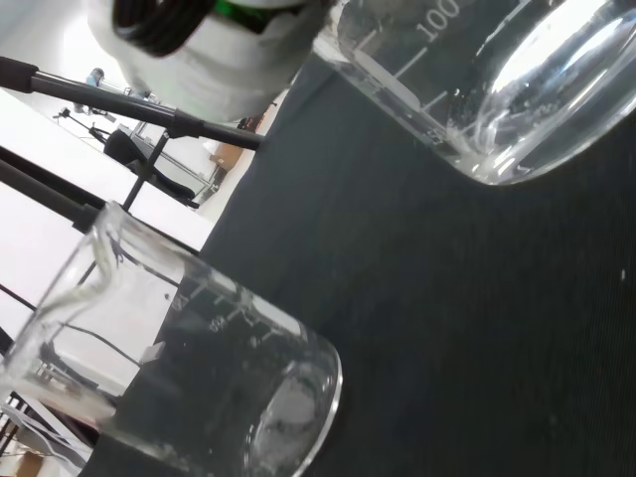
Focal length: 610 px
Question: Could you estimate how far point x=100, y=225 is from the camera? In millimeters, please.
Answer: 187 millimeters.

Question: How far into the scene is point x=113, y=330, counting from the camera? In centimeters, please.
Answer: 17.7 centimeters.

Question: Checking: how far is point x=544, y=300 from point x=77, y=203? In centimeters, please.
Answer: 66.7 centimeters.

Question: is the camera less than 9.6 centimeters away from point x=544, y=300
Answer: No.

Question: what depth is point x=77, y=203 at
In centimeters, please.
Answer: 72.4 centimeters.

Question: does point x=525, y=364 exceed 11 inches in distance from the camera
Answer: No.

